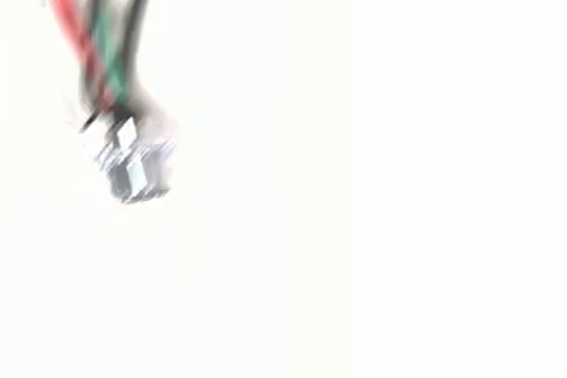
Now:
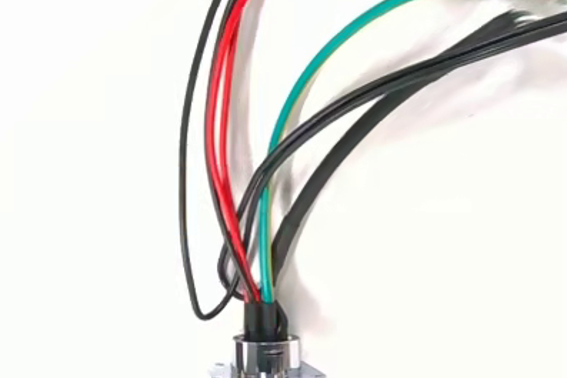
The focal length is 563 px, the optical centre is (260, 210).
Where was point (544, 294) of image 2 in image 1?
[305, 53]
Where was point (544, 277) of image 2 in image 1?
[301, 41]
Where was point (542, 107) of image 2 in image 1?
out of view
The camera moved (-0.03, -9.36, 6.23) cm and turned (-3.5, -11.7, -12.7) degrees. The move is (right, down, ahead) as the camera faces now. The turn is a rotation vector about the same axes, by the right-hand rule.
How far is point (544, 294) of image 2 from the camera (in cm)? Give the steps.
Match in image 1: (305, 53)
Lens distortion: small
With the camera's turn undone = (305, 53) rotated by (3.5, 11.7, 12.7) degrees = (466, 35)
Disparity in y = 35 − 294 = -259 px
Pixels from centre = 35 − 210 = -175 px
Depth = (focal length × move down − pixels from centre × move ahead) / disparity = (563 × (-9.36) − (-175) × 6.23) / (-259) = (-5269.68 − (-1090.25)) / (-259) = -4179.43 / (-259) = 16.1 cm
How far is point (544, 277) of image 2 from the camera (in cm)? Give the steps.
Match in image 1: (301, 41)
Lens distortion: small
With the camera's turn undone = (301, 41) rotated by (3.5, 11.7, 12.7) degrees = (464, 22)
Disparity in y = 22 − 277 = -255 px
Pixels from centre = 22 − 210 = -188 px
Depth = (focal length × move down − pixels from centre × move ahead) / disparity = (563 × (-9.36) − (-188) × 6.23) / (-255) = (-5269.68 − (-1171.24)) / (-255) = -4098.44 / (-255) = 16.1 cm
